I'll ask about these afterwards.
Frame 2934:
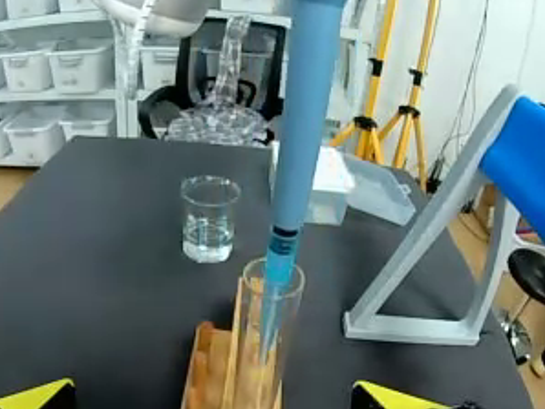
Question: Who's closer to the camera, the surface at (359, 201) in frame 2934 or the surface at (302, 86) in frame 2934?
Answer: The surface at (302, 86) in frame 2934.

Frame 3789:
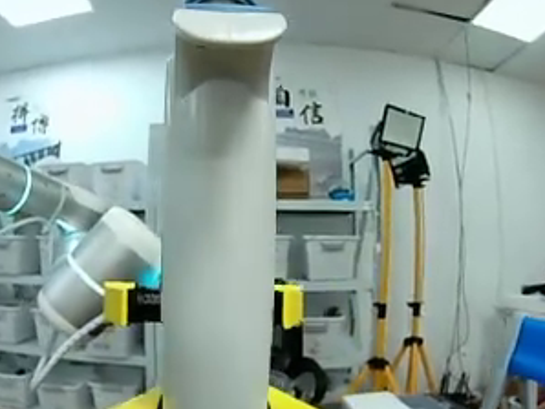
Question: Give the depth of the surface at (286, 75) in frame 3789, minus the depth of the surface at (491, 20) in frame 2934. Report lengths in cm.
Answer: 63.3 centimetres.

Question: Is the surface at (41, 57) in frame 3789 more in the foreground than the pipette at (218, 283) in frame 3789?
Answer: No.

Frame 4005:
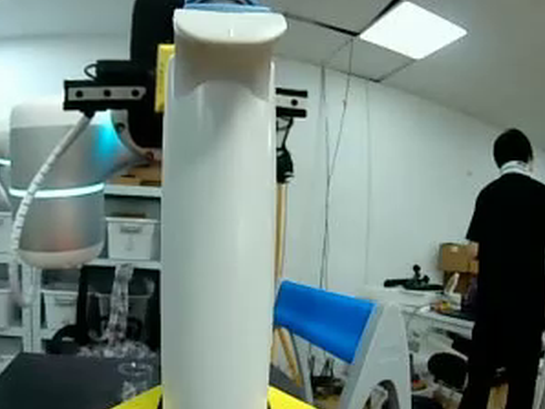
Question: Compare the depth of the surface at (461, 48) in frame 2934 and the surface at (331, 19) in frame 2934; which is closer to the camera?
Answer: The surface at (331, 19) in frame 2934.

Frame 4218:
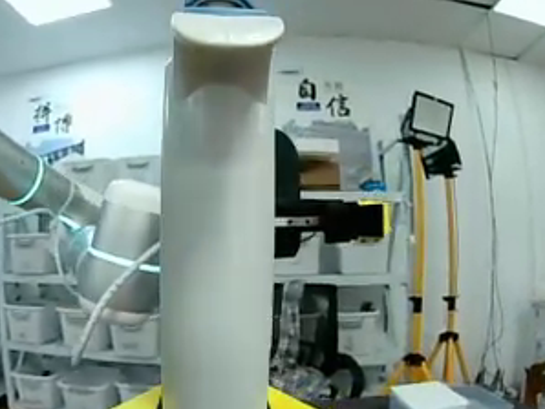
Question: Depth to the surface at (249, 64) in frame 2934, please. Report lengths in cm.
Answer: About 160.1 centimetres.

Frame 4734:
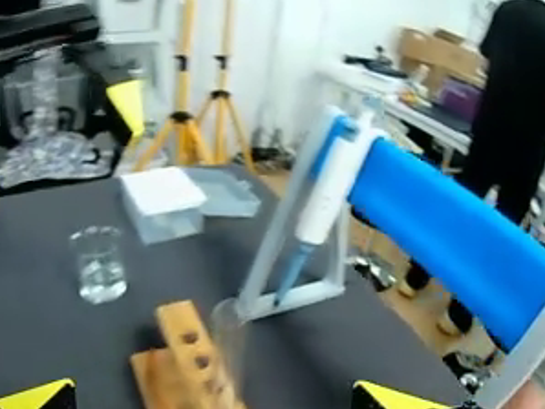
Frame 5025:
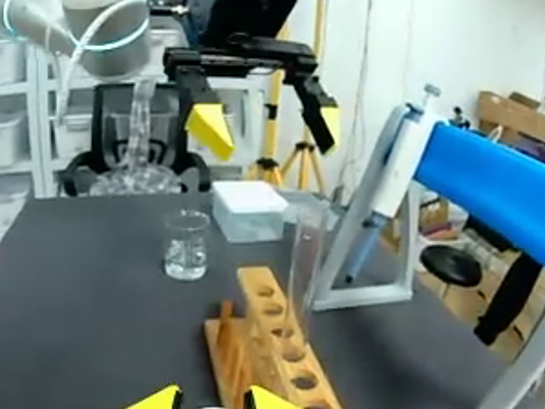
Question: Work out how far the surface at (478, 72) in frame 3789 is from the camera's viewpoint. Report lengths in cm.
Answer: About 280.8 centimetres.

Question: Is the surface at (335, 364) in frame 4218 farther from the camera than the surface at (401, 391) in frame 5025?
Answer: Yes.

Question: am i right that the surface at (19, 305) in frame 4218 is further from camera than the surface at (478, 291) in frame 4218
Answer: No.

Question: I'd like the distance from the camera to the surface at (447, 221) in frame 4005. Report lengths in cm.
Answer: About 350.5 centimetres.

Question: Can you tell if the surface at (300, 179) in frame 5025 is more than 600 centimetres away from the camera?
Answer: No.

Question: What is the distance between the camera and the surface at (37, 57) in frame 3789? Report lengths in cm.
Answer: About 247.1 centimetres.

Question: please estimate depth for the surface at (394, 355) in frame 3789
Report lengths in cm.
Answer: About 238.0 centimetres.

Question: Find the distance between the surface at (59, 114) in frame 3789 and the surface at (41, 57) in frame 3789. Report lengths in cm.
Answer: About 54.3 centimetres.

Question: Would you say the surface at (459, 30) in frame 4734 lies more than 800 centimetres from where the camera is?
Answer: No.

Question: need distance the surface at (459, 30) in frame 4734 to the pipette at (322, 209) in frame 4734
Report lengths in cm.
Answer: About 408.1 centimetres.

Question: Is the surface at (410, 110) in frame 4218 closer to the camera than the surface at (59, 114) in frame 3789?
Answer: Yes.

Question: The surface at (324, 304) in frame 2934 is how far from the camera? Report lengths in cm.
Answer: About 40.7 centimetres.

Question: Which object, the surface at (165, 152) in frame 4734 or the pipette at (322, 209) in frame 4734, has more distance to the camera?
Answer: The surface at (165, 152) in frame 4734.

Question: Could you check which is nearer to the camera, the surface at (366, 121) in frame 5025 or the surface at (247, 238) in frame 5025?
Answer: The surface at (247, 238) in frame 5025.

